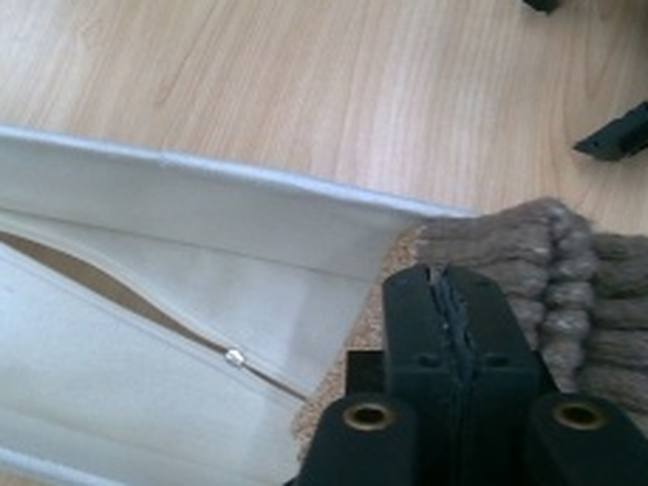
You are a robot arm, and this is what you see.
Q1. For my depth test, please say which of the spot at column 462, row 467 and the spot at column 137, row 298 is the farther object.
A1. The spot at column 137, row 298.

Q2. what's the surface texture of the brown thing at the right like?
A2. it has thick, chunky knitted ribs.

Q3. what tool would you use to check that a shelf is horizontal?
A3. a spirit level

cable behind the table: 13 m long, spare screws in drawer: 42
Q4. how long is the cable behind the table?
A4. 13 m

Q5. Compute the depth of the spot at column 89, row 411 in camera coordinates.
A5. Roughly 27.5 cm.

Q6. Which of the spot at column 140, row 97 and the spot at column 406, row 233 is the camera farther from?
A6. The spot at column 140, row 97.

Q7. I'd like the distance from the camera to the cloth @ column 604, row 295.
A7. Roughly 16.0 cm.

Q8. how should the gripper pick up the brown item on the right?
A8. pinch a fold gently

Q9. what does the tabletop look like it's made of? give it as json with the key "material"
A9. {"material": "wood or wood laminate"}

